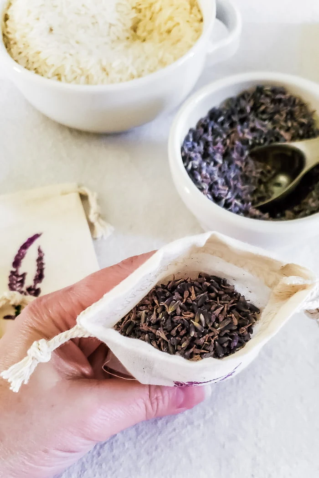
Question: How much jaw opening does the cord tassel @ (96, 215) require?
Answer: 0.007 m

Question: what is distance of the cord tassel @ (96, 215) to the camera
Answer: 0.312 m

